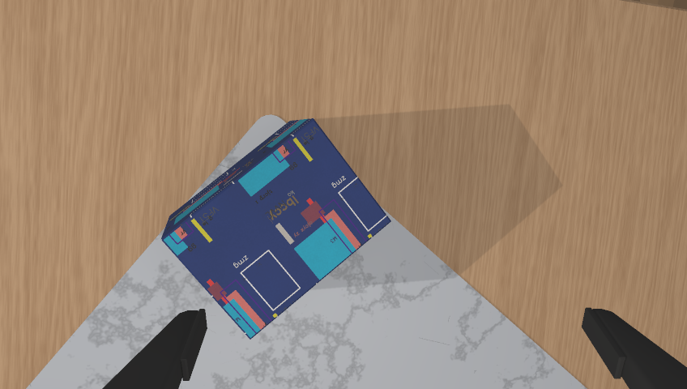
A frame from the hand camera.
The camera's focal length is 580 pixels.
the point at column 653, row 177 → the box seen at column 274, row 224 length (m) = 0.30
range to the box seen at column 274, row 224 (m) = 0.27
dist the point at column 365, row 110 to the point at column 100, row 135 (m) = 0.16
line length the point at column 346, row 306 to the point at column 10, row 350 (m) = 0.20
